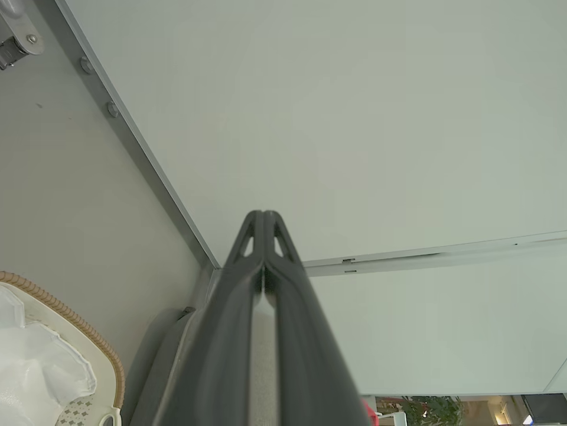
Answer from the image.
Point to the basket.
78,331

